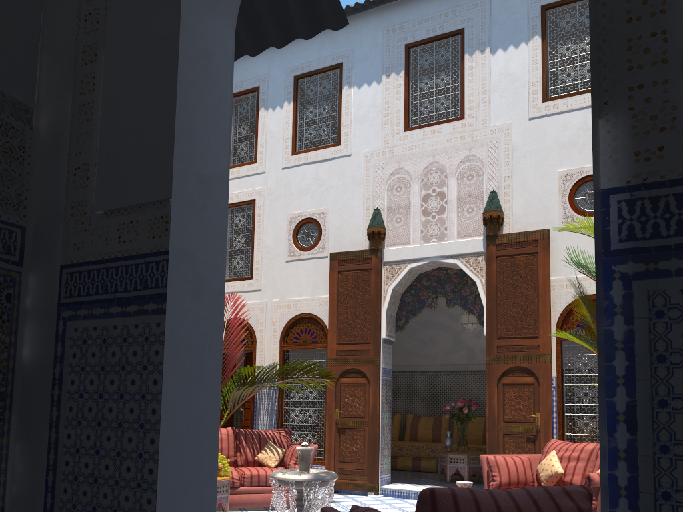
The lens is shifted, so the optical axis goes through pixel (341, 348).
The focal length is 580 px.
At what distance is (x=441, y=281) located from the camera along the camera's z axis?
6.05 meters

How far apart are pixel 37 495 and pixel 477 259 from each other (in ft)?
16.1

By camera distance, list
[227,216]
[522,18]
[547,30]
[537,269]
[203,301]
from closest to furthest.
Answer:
1. [203,301]
2. [227,216]
3. [537,269]
4. [522,18]
5. [547,30]

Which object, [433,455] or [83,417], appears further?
[433,455]

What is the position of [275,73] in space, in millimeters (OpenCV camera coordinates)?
(-794, -3287, 6991)

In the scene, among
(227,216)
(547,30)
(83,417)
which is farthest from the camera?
(547,30)

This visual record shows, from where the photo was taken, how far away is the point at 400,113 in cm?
615

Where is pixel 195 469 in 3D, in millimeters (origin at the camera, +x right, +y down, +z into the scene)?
(-253, 209, 1010)

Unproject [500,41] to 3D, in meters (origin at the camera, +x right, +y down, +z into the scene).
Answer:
(1.56, -3.02, 5.73)

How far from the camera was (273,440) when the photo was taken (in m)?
5.48

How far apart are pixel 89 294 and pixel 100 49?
0.57m

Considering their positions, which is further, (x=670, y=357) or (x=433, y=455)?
(x=433, y=455)

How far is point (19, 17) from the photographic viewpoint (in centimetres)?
139

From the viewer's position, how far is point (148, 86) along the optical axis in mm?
1237

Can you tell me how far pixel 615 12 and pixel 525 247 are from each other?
475 cm

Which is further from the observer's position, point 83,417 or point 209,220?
point 83,417

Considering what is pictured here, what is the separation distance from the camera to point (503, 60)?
5698mm

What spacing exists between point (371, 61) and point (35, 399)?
610 centimetres

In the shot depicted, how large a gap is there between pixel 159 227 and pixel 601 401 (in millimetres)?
898

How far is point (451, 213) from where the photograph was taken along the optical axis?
5784mm

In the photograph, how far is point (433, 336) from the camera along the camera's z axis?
817 cm

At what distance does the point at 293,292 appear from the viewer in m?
6.56

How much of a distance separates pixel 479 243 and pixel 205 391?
16.3ft
